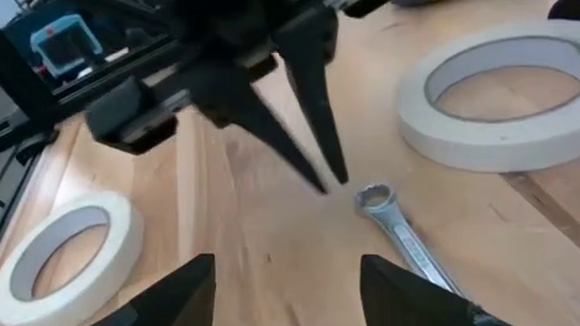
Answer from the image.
<question>After rotating the image 180 degrees, would the silver wrench seen at x=377, y=198 be shown lower than the white tape roll seen at x=42, y=317?</question>
<answer>yes</answer>
<question>If this photo were mirrored horizontally, would the white tape roll seen at x=42, y=317 appear to the right or left of the silver wrench seen at x=377, y=198?</question>
<answer>right</answer>
<question>If the robot pushed the white tape roll seen at x=42, y=317 sideways toward the silver wrench seen at x=377, y=198, would it push to the left or right, as seen by the camera?</question>
<answer>right</answer>
<question>Suppose the gripper picks items starting from the bottom of the frame and working up. Which of the white tape roll seen at x=42, y=317 or the silver wrench seen at x=377, y=198 does it pick second?</question>
<answer>the silver wrench</answer>
